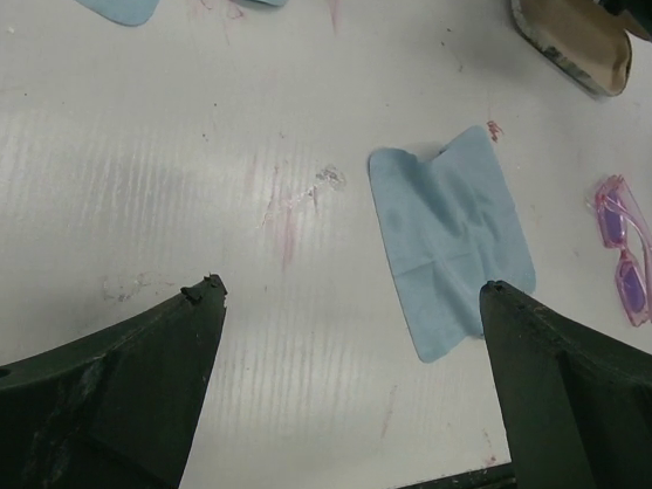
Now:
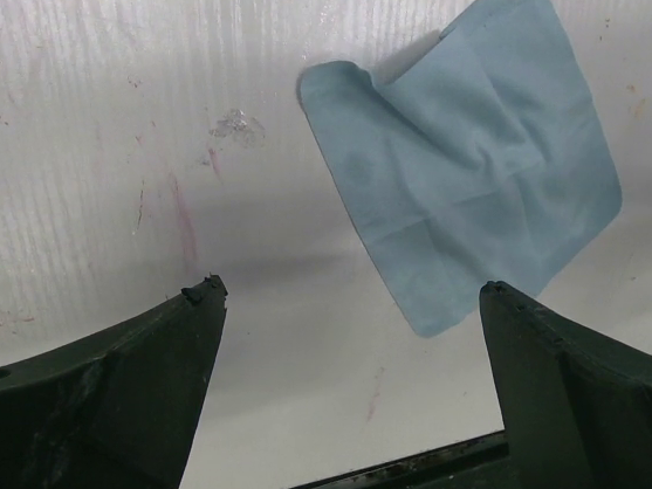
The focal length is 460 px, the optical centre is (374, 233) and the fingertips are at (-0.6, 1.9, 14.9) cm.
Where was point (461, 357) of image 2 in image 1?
[447, 386]
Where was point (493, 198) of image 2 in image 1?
[469, 258]
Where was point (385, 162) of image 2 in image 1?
[410, 219]
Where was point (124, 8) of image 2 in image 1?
[286, 94]
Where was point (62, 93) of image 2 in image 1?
[243, 130]
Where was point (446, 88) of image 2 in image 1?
[447, 178]
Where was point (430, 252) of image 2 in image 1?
[431, 289]
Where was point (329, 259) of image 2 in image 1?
[369, 284]
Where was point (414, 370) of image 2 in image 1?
[417, 392]
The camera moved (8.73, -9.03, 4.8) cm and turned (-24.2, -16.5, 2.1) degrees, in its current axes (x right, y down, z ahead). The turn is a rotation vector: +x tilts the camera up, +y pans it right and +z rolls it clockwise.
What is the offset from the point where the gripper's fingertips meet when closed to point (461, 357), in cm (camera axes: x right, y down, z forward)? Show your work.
In image 1: (447, 386)
Lens distortion: small
With the camera's turn undone = (447, 386) rotated by (24.2, 16.5, -2.1) degrees = (590, 184)
Shift in y = 184 - 357 = -173 px
Pixels from centre = 184 - 233 = -49 px
Depth = (focal length * move down - pixels from centre * move ahead) / shift = (460 * (-9.03) - (-49) * 4.8) / (-173) = (-4153.8 - (-235.2)) / (-173) = -3918.6 / (-173) = 22.7 cm
Right of the camera = (x - centre x) * depth / focal length = (461 - 374) * 22.7 / 460 = 4.3 cm
Down from the camera = (y - centre y) * depth / focal length = (357 - 233) * 22.7 / 460 = 6.1 cm
From the fingertips = (right, down, depth) - fingertips = (4.3, 6.1, 22.7) - (-0.6, 1.9, 14.9) = (4.9, 4.2, 7.8) cm
If I closed now, would that point be between the fingertips? no
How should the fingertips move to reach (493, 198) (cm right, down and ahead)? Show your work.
In image 1: (469, 258)
Lens distortion: small
With the camera's turn undone = (469, 258) rotated by (24.2, 16.5, -2.1) degrees = (633, 38)
Shift in y = 38 - 198 = -160 px
Pixels from centre = 38 - 233 = -195 px
Depth = (focal length * move down - pixels from centre * move ahead) / shift = (460 * (-9.03) - (-195) * 4.8) / (-160) = (-4153.8 - (-936)) / (-160) = -3217.8 / (-160) = 20.1 cm
Right of the camera = (x - centre x) * depth / focal length = (493 - 374) * 20.1 / 460 = 5.2 cm
Down from the camera = (y - centre y) * depth / focal length = (198 - 233) * 20.1 / 460 = -1.5 cm
From the fingertips = (right, down, depth) - fingertips = (5.2, -1.5, 20.1) - (-0.6, 1.9, 14.9) = (5.8, -3.4, 5.2) cm
If I closed now, would that point be between the fingertips? no
